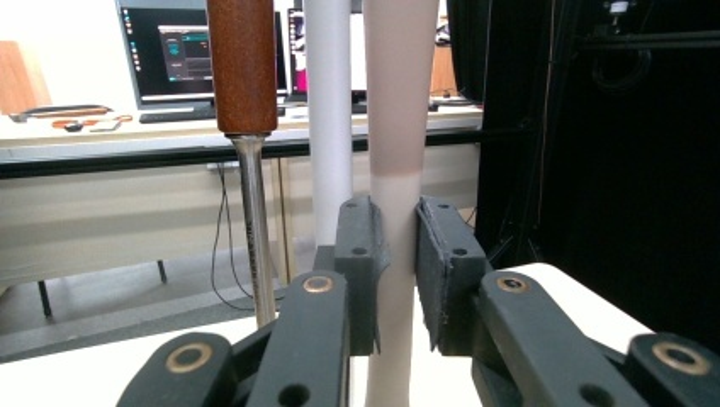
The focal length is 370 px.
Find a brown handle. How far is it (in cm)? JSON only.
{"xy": [241, 19], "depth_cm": 9.6}
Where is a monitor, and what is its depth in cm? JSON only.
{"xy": [165, 36], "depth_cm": 144.0}
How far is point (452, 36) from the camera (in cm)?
198.8
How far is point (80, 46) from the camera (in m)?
3.41
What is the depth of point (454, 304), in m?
0.08
